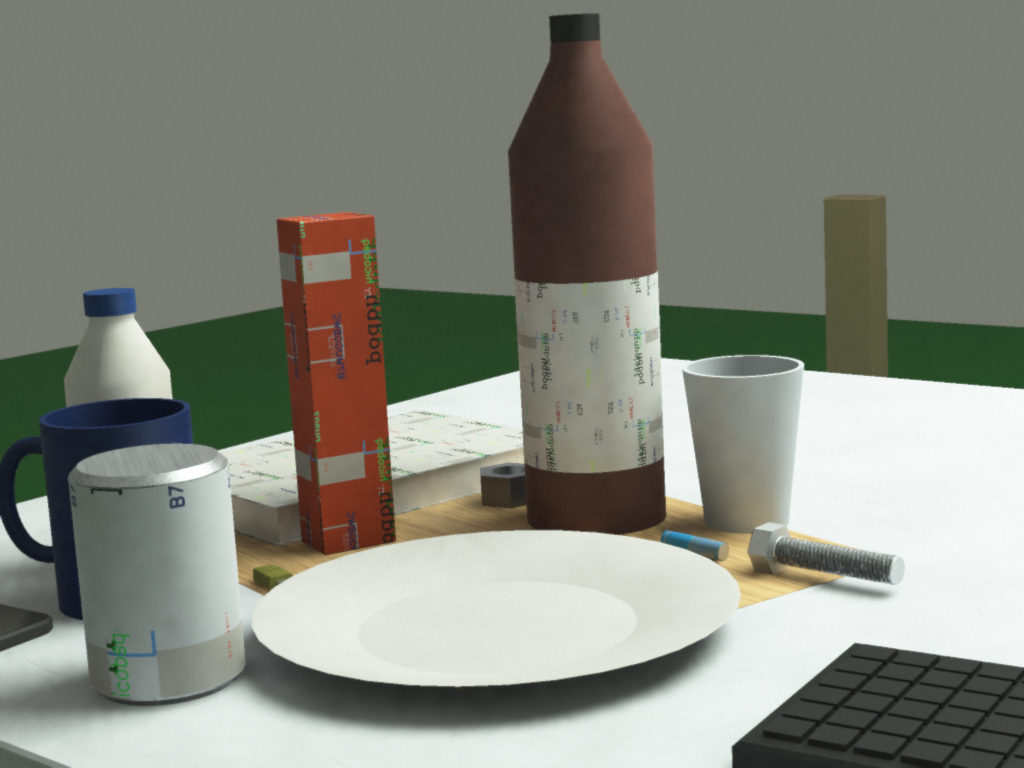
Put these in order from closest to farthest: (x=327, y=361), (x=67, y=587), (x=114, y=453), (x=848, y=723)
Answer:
(x=848, y=723) < (x=114, y=453) < (x=67, y=587) < (x=327, y=361)

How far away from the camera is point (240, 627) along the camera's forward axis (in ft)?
2.644

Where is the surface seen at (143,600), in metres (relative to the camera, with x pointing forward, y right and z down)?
(0.767, -0.168, 0.099)

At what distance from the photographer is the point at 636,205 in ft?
3.257

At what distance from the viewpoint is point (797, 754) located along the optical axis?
656 millimetres

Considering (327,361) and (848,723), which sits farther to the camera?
(327,361)

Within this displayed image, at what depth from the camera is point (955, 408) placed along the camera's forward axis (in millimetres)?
1324

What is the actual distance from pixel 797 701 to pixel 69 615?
0.422 m

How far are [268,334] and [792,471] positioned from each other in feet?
17.188

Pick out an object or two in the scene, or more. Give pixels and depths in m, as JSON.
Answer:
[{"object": "can", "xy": [157, 573], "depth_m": 0.765}, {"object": "battery", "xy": [697, 545], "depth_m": 0.962}]

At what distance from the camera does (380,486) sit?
3.344 ft

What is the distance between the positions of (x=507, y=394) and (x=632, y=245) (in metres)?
0.497

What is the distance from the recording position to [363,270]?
994 millimetres

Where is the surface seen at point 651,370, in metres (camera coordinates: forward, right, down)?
(1.018, 0.085, -0.008)

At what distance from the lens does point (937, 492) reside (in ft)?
3.539

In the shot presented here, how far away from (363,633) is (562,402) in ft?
0.722

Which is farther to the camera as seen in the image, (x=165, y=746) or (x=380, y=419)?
(x=380, y=419)

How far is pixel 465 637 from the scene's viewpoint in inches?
32.99
